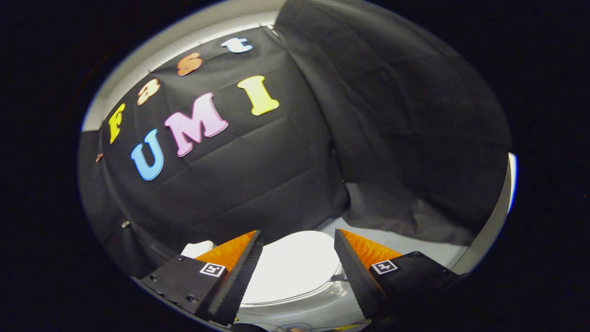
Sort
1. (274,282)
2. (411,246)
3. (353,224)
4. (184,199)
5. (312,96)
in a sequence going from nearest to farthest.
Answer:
(274,282)
(411,246)
(184,199)
(312,96)
(353,224)

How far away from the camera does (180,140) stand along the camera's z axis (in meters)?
0.66

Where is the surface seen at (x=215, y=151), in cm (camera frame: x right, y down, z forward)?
(-45.9, -13.0, 73.3)

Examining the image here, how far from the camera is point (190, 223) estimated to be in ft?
2.40

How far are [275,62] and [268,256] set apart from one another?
1298 mm

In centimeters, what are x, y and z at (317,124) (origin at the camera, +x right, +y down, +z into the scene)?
(11.7, -34.8, 91.1)

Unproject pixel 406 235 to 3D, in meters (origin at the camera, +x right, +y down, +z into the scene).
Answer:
(0.637, 0.433, 0.651)

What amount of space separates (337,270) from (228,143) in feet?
2.72

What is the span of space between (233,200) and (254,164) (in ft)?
0.86

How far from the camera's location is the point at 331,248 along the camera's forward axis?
0.44 m

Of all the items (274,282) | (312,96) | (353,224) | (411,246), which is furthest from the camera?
(353,224)

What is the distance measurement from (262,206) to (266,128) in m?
0.52

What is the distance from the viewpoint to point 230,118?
73.8 centimetres

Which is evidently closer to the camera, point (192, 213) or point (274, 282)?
point (274, 282)

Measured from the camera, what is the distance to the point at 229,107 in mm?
729

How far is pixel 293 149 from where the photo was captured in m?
0.88

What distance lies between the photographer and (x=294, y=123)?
33.79 inches

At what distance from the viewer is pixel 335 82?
28.13 inches

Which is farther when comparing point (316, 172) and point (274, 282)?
point (316, 172)

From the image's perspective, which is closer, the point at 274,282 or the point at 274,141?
the point at 274,282

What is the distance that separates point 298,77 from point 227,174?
849 millimetres

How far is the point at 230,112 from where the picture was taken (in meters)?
0.73

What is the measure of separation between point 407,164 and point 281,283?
2.609 ft
